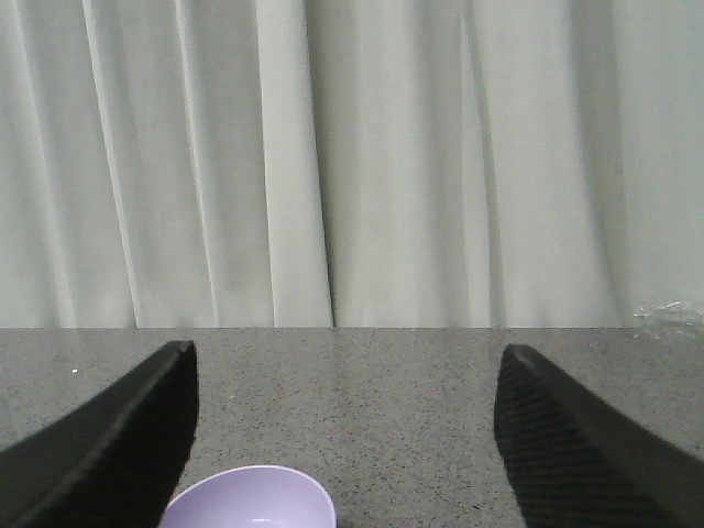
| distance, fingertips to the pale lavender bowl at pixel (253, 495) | 14.7 inches |
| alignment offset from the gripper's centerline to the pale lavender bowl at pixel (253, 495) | left: 3.0 inches / down: 10.8 inches |
